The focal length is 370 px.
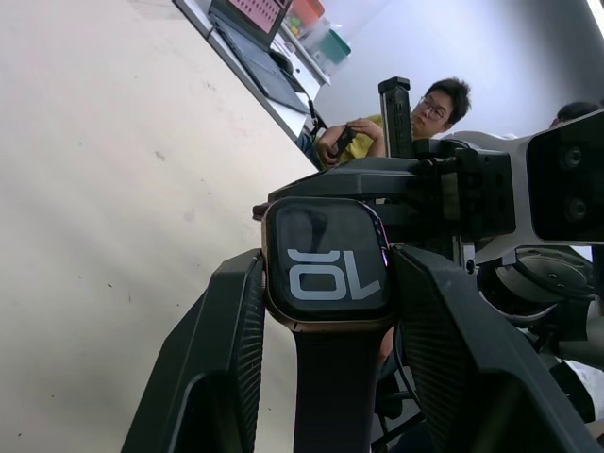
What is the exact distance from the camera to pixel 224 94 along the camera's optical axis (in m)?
0.490

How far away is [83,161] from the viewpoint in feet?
0.695

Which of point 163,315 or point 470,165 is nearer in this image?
point 470,165

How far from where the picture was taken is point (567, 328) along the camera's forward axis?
298 mm

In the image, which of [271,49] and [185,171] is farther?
[271,49]

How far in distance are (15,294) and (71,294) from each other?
0.069 ft

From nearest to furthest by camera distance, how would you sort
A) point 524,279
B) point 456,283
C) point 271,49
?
point 456,283
point 524,279
point 271,49

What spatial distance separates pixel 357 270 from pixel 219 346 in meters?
0.042

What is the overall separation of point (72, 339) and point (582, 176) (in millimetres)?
201

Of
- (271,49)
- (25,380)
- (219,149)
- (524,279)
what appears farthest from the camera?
(271,49)

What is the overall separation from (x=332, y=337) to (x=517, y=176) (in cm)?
11.6

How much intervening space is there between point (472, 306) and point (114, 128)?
0.260 metres

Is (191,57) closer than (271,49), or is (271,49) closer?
(191,57)

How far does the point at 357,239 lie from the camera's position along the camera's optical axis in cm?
10.1

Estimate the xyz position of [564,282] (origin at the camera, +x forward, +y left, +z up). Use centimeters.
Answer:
(25.6, -18.2, -3.8)

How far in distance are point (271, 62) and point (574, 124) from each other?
958 millimetres

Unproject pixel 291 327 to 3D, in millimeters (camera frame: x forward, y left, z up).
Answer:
(86, 3, -23)

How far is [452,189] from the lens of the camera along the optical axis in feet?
0.493

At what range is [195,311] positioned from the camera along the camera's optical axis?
72 millimetres

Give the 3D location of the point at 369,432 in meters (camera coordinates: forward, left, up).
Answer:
(0.093, -0.017, -0.052)

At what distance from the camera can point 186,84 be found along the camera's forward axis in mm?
409

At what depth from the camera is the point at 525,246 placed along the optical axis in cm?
15.8

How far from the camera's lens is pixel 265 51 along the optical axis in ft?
3.294
